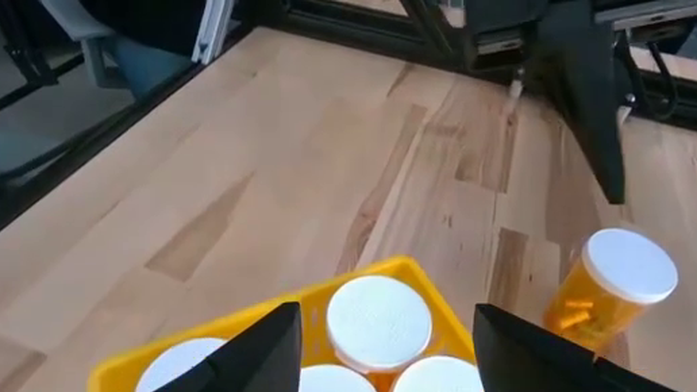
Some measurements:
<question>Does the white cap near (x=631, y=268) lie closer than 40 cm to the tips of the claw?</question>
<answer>yep</answer>
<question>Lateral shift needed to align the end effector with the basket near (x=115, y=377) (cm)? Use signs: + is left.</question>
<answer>10.5</answer>
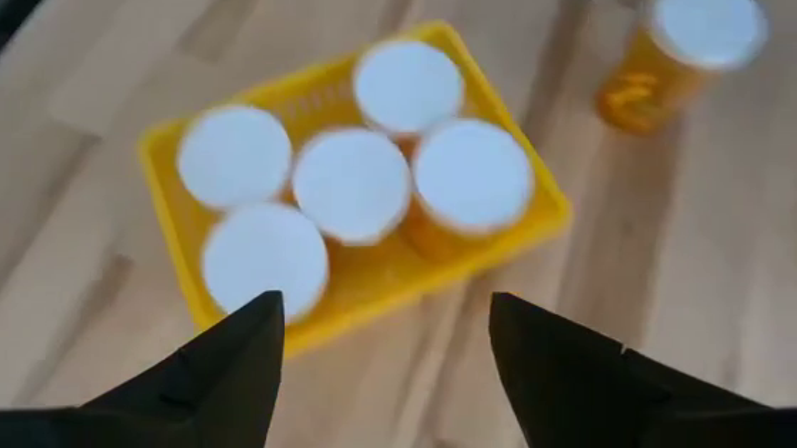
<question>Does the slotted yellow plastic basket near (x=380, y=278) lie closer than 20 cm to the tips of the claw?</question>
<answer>yep</answer>
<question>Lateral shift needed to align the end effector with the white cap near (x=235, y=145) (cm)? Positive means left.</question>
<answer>5.7</answer>
